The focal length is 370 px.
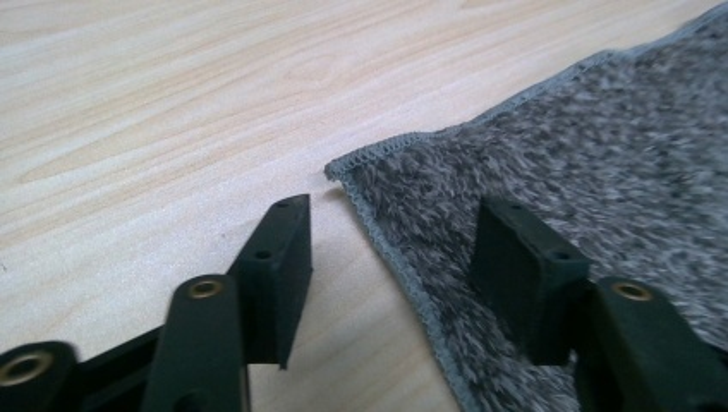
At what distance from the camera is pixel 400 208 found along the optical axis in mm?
103

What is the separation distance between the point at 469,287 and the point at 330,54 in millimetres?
106

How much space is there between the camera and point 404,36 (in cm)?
15.6

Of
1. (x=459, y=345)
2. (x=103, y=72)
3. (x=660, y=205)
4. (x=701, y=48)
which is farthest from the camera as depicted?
(x=701, y=48)

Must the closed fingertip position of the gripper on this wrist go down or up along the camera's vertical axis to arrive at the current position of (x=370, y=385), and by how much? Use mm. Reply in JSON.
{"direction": "down", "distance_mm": 42}

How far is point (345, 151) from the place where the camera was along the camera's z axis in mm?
131

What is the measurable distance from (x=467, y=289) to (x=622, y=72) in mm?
126

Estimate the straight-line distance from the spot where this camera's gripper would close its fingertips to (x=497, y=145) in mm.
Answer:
47

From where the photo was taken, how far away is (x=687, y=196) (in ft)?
0.400

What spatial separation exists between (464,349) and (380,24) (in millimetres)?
132

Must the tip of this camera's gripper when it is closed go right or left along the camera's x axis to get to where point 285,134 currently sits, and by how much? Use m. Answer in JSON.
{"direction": "left", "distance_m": 0.037}

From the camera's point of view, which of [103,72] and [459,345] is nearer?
[459,345]

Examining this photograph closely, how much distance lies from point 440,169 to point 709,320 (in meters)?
0.080

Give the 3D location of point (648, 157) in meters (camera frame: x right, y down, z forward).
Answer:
(0.098, -0.017, 0.127)

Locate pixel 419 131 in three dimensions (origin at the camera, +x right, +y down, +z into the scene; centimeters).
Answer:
(2.0, -2.8, 13.7)

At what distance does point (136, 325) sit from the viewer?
10.5 cm

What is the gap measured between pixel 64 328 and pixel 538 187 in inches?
5.62

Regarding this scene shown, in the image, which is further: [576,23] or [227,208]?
[576,23]

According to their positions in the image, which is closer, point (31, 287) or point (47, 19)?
point (31, 287)

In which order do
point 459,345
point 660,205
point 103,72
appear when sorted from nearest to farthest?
1. point 459,345
2. point 660,205
3. point 103,72

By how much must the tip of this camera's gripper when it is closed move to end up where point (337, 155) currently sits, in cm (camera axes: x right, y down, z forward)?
(-1.9, -2.5, 1.7)

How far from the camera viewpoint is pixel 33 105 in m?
0.130

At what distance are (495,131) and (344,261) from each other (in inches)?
2.91

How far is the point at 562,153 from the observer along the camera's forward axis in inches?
4.87

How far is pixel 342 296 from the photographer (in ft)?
0.367

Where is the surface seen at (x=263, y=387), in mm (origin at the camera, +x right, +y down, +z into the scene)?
(-27, 49, 101)

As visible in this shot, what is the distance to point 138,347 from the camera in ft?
0.211
